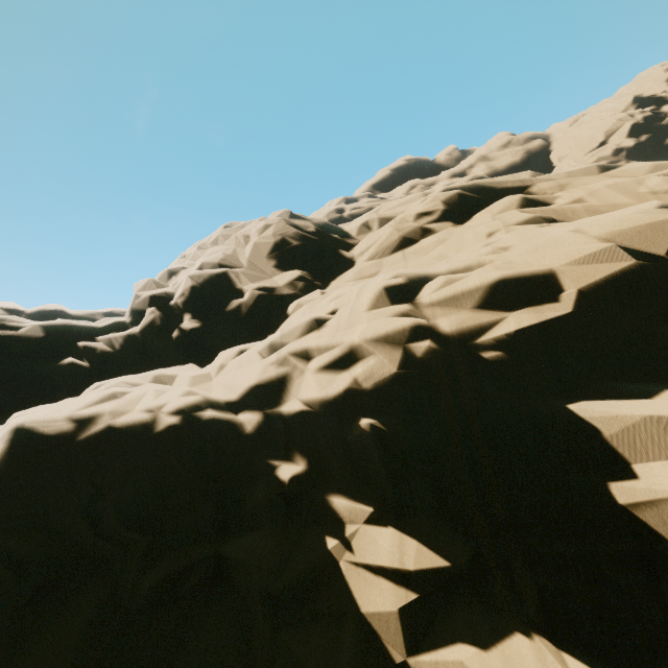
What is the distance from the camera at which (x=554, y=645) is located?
3.80m

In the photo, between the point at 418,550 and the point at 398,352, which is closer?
the point at 418,550

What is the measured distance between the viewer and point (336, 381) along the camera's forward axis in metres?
5.84

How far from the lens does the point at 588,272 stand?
5.06 metres

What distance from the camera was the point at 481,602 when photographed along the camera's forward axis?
4316 mm

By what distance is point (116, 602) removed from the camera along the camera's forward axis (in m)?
5.54

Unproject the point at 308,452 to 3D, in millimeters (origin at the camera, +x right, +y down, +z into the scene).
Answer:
(-476, 2207, 6223)

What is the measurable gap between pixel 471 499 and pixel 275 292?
8.88 meters

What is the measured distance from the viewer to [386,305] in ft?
21.5

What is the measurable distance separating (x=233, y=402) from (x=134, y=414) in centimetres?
191

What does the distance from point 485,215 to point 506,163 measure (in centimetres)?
7298

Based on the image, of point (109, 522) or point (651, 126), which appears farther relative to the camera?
point (651, 126)

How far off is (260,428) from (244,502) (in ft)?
4.51

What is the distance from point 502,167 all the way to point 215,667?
8437 cm

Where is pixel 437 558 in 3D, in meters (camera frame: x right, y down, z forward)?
(1.39, 3.02, 4.48)

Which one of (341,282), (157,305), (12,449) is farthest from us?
(157,305)

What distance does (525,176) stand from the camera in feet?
41.6

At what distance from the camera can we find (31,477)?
5449 millimetres

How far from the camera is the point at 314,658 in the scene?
426cm

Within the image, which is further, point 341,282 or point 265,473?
point 341,282

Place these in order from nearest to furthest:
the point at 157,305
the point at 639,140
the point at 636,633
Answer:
the point at 636,633 < the point at 157,305 < the point at 639,140

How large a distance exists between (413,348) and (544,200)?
29.0ft

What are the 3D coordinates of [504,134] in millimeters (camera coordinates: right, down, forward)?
(38256, -44808, 74875)
